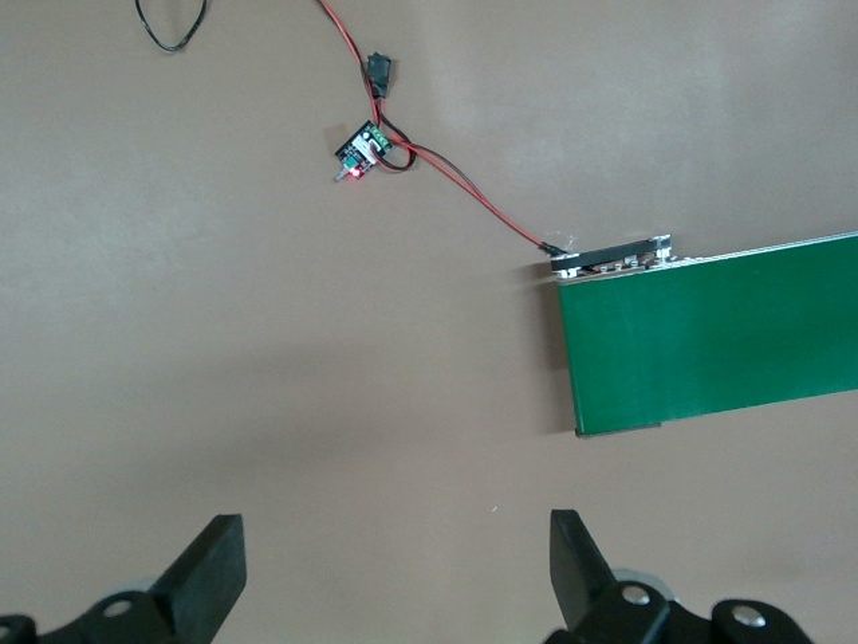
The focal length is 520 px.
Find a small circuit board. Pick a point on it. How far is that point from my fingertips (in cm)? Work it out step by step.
Where the fingertips would meet: at (400, 524), depth: about 16.4 cm
Small circuit board: at (368, 146), depth: about 51.8 cm
Forward = object depth - fingertip depth = 51.8 - 16.4 = 35.4 cm
Right of the fingertips: about -5.5 cm
Down from the fingertips: about -24.3 cm
Distance = sqrt(forward^2 + right^2 + down^2) = sqrt(35.4^2 + (-5.5)^2 + (-24.3)^2) = 43.3 cm
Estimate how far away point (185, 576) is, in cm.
11.6
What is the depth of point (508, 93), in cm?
51.6
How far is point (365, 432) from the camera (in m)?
0.58
